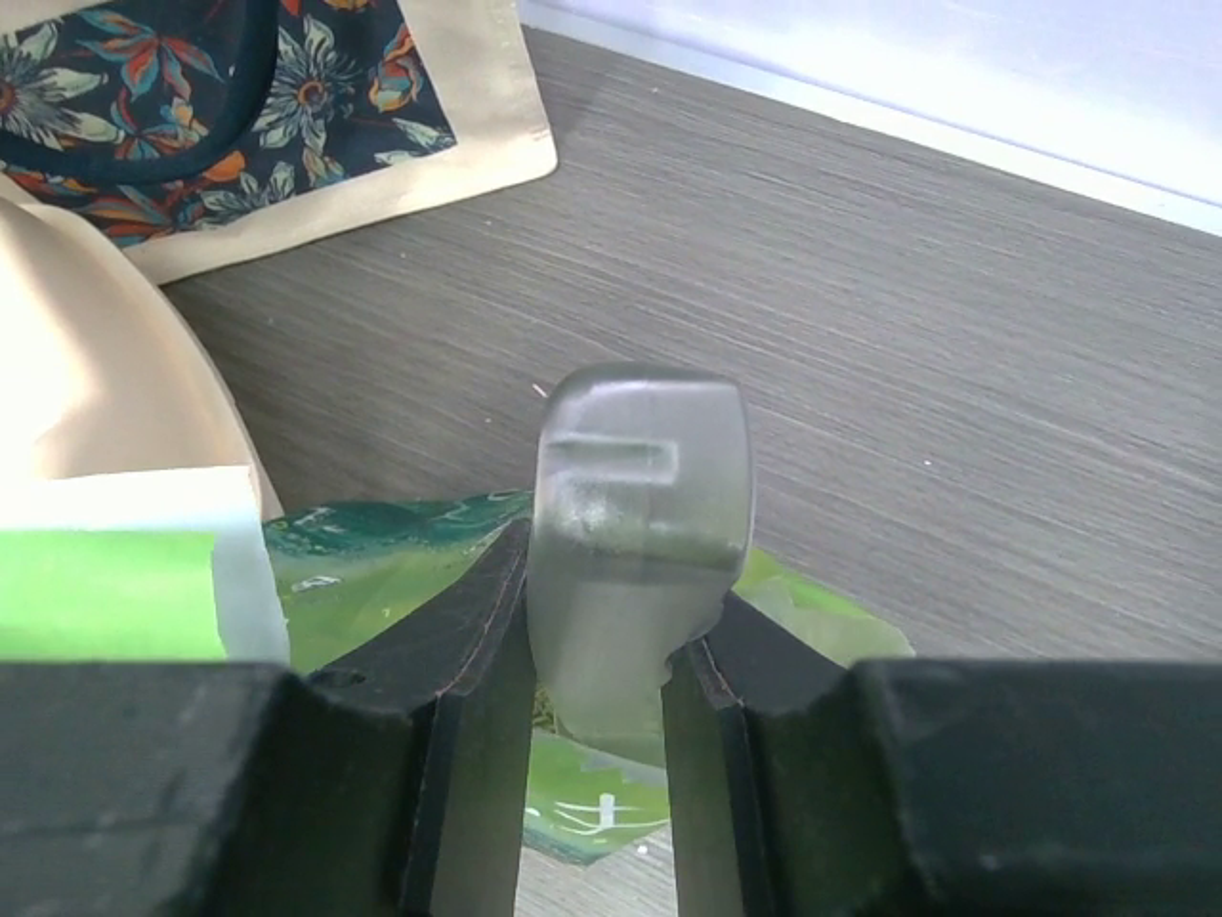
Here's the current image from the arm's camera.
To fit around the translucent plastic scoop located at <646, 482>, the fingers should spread 2.5 cm.
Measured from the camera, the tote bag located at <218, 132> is 33.9 cm away.
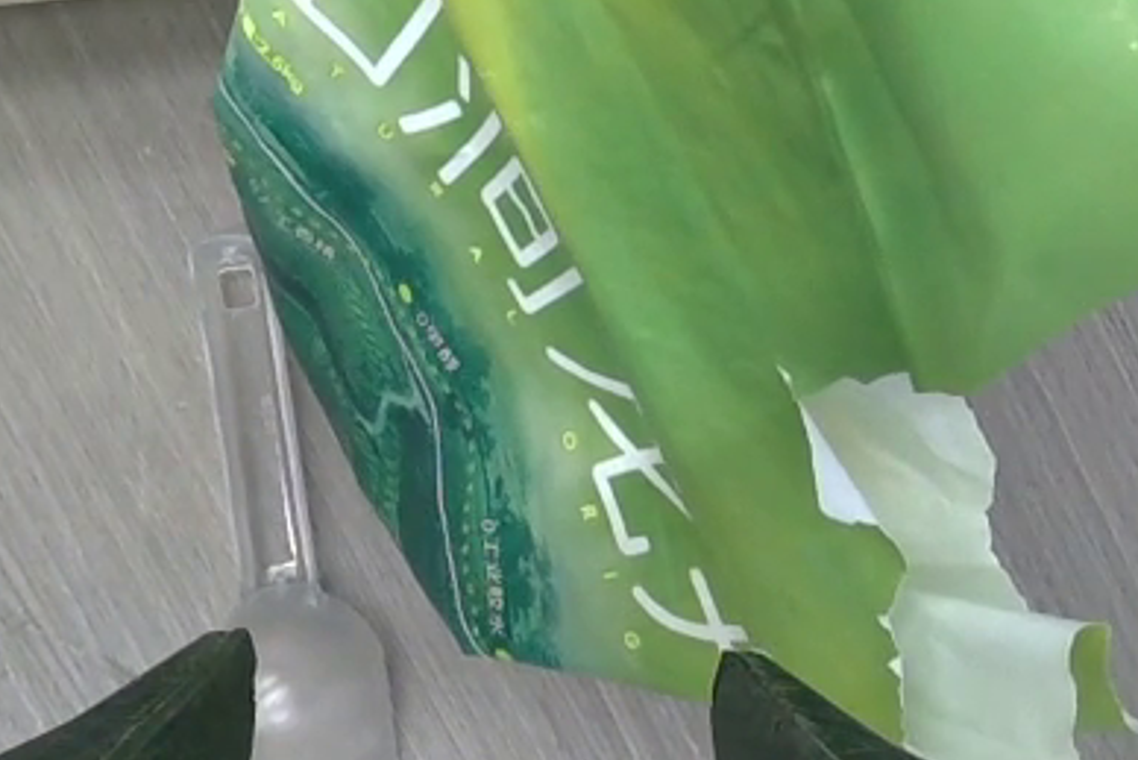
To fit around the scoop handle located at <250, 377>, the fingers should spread 2.5 cm.
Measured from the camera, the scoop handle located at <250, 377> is 38.1 cm away.
